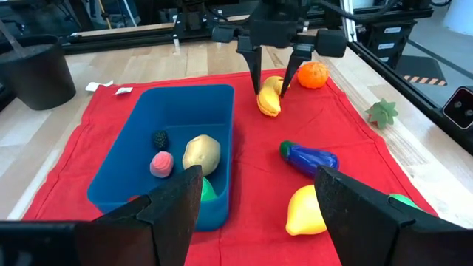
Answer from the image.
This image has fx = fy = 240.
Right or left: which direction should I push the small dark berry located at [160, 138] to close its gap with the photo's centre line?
Right
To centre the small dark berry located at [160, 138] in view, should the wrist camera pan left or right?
Left
